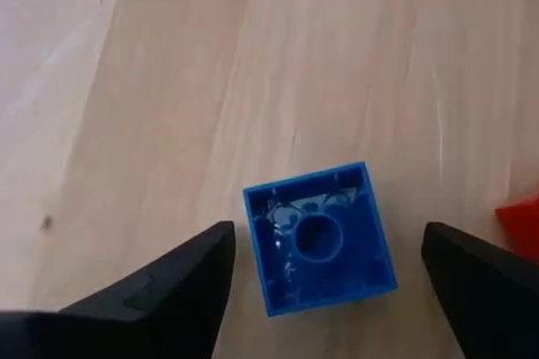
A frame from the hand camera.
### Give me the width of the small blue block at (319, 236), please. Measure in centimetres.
3.3 centimetres

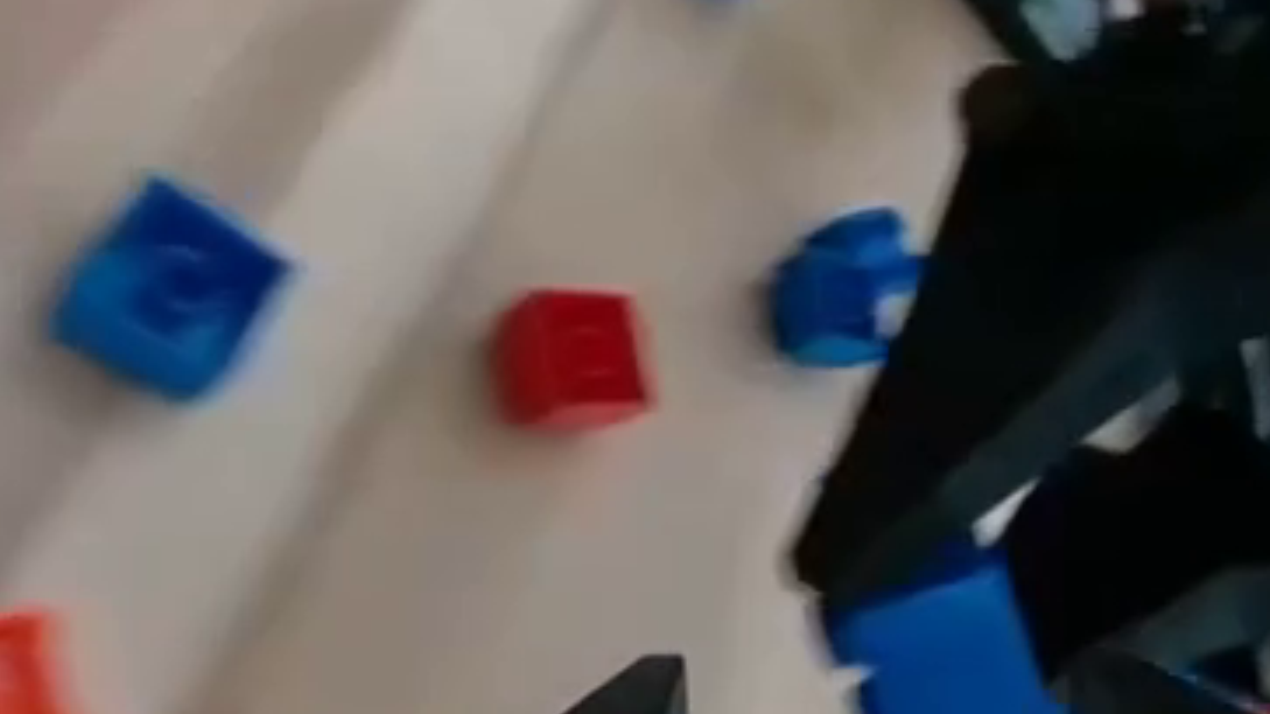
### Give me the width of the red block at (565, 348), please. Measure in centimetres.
3.8 centimetres

